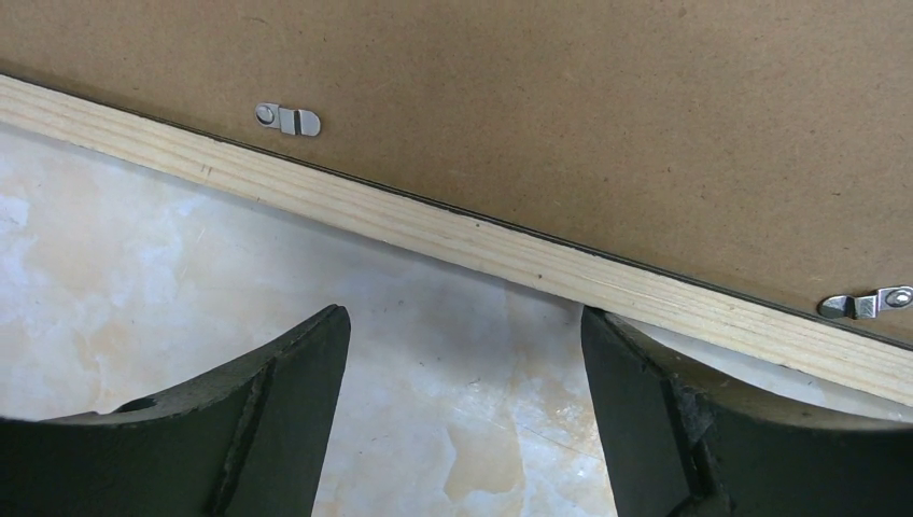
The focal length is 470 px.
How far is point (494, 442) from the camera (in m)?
0.168
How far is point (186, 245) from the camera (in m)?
0.170
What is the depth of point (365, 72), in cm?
14.4
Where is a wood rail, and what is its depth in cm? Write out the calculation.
Pixel: (451, 232)
Edge pixels: (450, 261), (464, 215)
Apparent size = √((464 − 450)² + (261 − 215)²) = 48 px
True size ≈ 1.5 cm
Depth = focal length × true size ÷ apparent size = 470 × 1.5 ÷ 48 = 14.7 cm
